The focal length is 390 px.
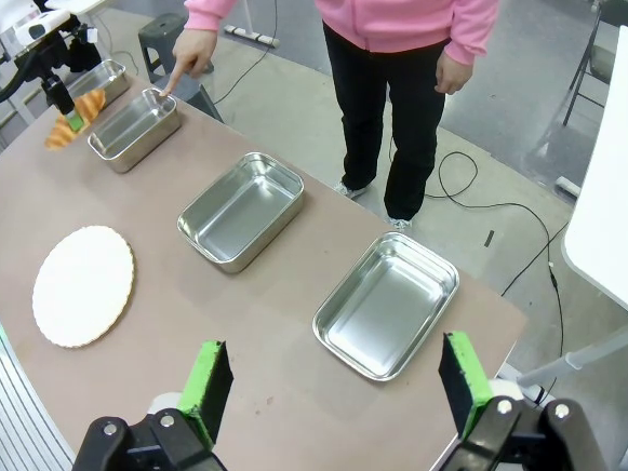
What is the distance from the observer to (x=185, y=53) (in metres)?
0.688

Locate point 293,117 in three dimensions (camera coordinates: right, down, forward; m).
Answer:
(-0.112, -0.647, 2.072)

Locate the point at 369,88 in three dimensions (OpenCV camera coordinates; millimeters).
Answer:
(158, -425, 1066)

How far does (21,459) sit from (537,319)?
1.729 meters

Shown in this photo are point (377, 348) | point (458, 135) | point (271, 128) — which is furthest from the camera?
point (271, 128)

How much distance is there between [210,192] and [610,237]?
707 millimetres

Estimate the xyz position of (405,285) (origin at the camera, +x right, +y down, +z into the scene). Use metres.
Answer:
(0.133, 0.073, 0.554)

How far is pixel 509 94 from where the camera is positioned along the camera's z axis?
2008 mm

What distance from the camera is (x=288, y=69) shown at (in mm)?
2299

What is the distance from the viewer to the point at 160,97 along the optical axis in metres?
0.757

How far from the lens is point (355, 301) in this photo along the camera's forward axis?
0.543 meters

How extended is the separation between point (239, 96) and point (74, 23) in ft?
5.812

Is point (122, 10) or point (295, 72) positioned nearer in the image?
point (295, 72)

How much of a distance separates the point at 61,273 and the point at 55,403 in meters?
0.233

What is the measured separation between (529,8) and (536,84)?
1.166 meters

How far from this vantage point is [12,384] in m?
0.654

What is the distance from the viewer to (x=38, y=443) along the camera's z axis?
588mm

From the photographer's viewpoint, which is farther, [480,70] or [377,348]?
[480,70]

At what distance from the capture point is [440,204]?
5.498ft

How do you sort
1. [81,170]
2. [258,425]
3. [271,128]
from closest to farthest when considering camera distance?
1. [258,425]
2. [81,170]
3. [271,128]

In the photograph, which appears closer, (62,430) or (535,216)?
(62,430)

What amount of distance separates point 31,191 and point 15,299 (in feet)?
0.881

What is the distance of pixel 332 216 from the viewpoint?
0.619 metres
